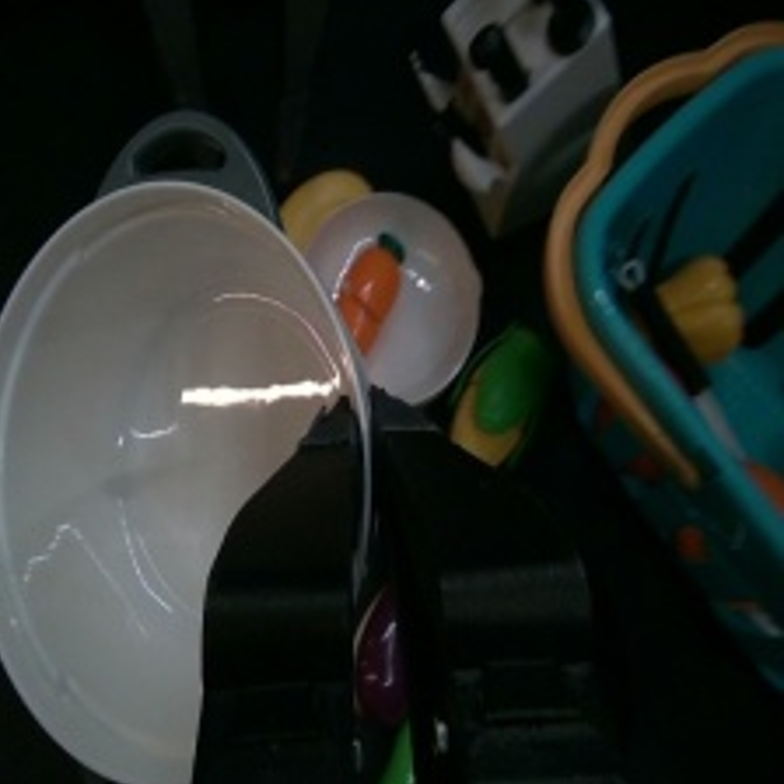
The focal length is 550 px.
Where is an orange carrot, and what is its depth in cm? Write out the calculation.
Position in the image: (376, 281)
Edges: (345, 280), (392, 303)
Apparent span = sqrt((392 - 345)^2 + (303 - 280)^2) = 52 px
Real span ≈ 3.3 cm
Distance from the camera = focal length * real span / apparent span = 550 * 3.3 / 52 = 34.9 cm
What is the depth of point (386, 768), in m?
0.276
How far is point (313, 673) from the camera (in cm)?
7.0
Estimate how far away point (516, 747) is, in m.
0.065
